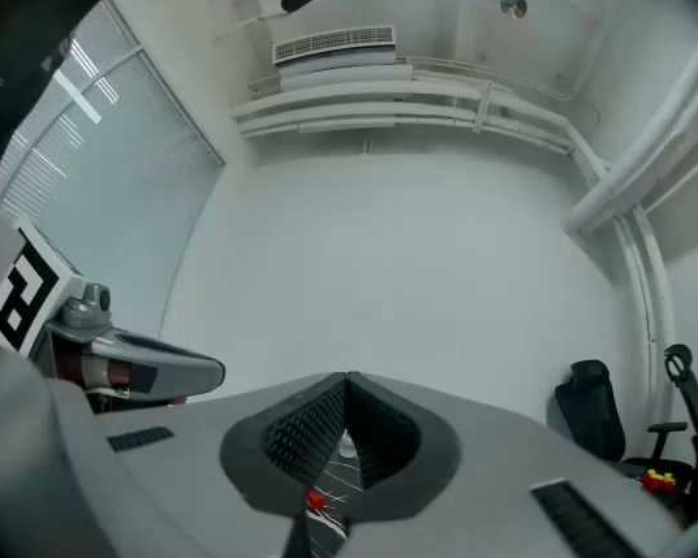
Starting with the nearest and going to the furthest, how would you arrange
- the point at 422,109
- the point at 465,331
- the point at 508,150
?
the point at 465,331 → the point at 422,109 → the point at 508,150

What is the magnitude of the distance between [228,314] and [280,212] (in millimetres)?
835

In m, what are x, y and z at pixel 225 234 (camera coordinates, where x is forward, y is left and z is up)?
(1.418, 0.992, 0.354)

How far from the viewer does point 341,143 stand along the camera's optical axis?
1.659 meters

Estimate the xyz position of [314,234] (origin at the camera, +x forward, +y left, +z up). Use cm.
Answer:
(131.6, 23.7, 30.3)

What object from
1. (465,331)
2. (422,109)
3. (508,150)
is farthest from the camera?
(508,150)

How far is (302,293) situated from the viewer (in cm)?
117.6

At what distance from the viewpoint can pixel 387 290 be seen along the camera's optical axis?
3.667ft

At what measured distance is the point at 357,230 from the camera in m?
1.277

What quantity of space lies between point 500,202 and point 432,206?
544 millimetres

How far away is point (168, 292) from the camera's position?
1057 millimetres

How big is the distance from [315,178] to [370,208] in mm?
581

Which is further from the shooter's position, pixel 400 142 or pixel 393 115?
pixel 400 142

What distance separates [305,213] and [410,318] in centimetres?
102.5

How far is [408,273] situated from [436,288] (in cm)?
18.6

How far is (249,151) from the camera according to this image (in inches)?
63.98

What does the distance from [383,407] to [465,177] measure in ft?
5.693

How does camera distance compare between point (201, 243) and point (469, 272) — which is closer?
point (469, 272)

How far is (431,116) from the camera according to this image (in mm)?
1201

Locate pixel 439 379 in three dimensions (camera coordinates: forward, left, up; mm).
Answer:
(913, -472, -527)

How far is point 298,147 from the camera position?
1.744 meters

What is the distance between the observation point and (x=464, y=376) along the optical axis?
2.928 ft

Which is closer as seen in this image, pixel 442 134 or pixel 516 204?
pixel 516 204
